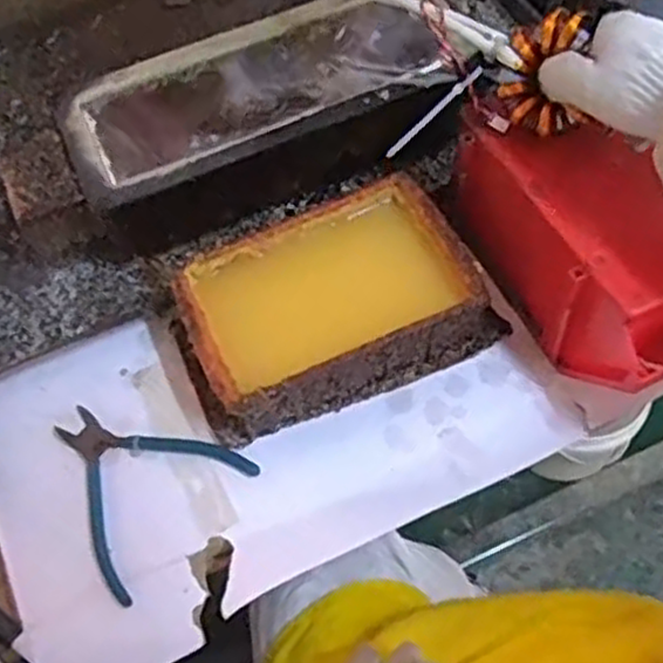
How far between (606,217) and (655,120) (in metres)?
0.116

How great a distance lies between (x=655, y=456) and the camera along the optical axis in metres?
1.237

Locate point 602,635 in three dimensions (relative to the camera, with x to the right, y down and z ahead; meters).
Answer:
(0.169, 0.189, 0.520)

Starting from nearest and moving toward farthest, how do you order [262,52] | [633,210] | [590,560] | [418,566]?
[633,210], [262,52], [418,566], [590,560]

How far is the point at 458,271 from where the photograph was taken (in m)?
0.596

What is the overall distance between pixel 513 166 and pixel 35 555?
0.429 metres

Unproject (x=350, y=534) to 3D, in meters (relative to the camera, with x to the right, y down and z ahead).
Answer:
(0.013, 0.137, 0.561)

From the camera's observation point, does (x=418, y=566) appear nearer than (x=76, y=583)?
No

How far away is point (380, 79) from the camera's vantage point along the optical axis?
0.646 m

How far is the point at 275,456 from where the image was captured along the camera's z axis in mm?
592

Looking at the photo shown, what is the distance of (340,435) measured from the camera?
0.601 meters

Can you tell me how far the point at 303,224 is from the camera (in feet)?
2.058

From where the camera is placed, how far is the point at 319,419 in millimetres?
606

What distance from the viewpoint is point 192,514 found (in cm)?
58.1

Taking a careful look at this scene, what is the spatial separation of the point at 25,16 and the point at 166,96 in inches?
11.63

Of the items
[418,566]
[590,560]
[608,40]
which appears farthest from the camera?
[590,560]

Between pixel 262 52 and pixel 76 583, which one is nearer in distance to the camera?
pixel 76 583

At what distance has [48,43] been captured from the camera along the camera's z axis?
84.1cm

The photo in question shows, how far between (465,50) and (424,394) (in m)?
0.249

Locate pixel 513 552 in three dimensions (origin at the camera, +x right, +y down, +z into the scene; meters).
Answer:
(0.285, 0.346, 1.304)

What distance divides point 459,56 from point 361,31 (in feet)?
0.518

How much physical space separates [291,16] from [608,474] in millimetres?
848

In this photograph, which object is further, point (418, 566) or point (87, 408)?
point (418, 566)
